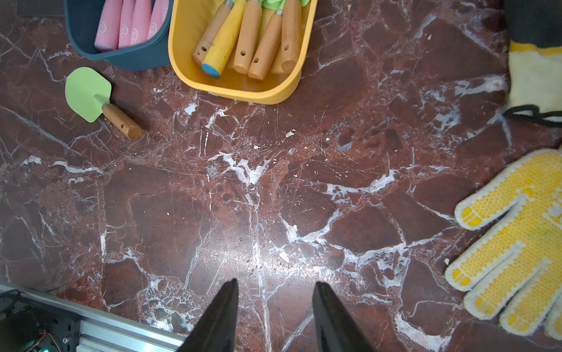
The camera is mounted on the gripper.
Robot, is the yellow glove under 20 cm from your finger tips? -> No
